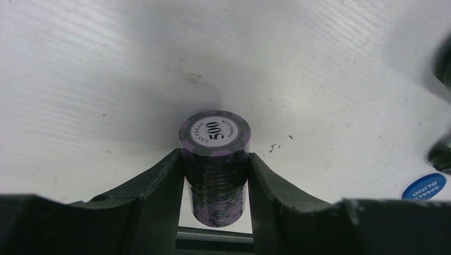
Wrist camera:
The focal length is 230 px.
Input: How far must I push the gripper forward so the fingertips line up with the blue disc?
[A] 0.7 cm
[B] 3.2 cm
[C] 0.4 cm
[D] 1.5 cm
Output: B
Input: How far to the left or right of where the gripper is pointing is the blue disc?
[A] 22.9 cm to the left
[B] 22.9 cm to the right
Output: B
